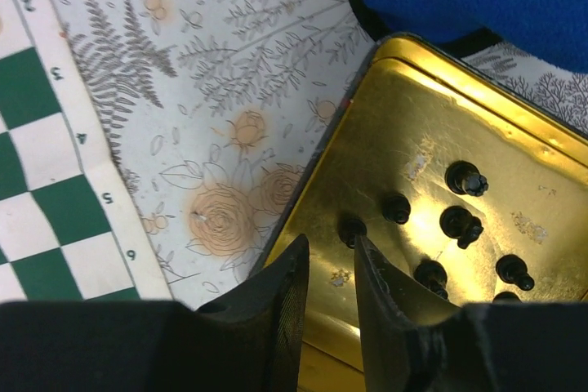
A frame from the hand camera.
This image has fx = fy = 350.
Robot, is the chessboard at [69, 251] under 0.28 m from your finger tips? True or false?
True.
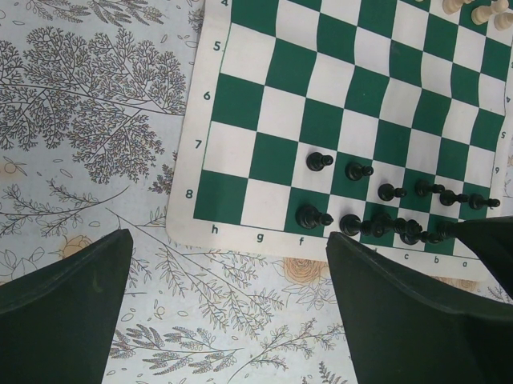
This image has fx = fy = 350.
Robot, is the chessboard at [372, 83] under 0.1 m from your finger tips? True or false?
False.
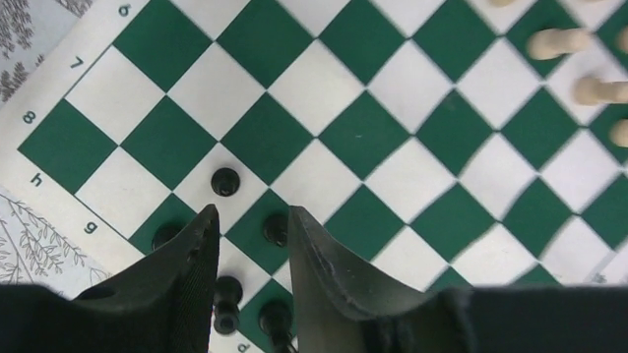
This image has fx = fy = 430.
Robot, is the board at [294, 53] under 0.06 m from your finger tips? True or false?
False.
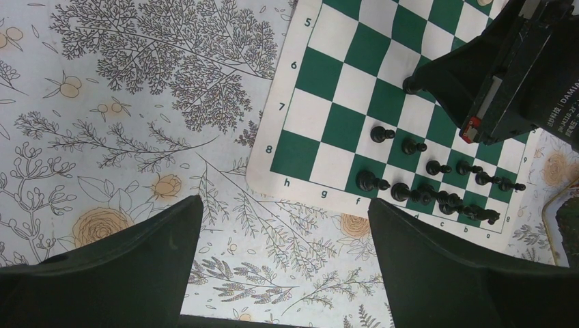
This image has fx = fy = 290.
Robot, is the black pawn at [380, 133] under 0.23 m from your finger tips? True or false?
True.
